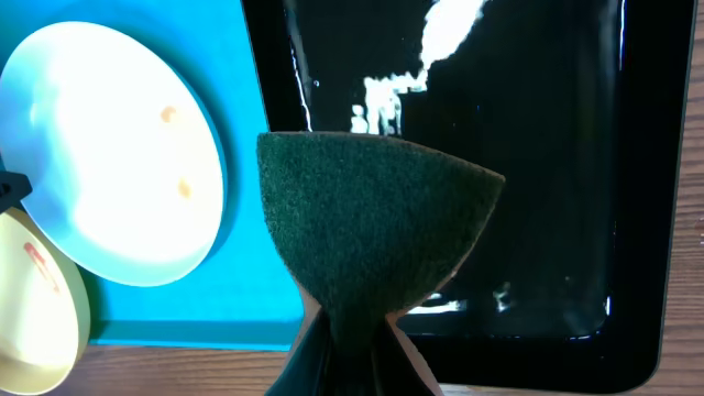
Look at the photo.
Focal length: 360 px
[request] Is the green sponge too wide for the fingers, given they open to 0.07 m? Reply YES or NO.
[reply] NO
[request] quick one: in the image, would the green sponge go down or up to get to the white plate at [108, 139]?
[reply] Up
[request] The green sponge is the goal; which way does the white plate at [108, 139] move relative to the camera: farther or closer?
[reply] Closer
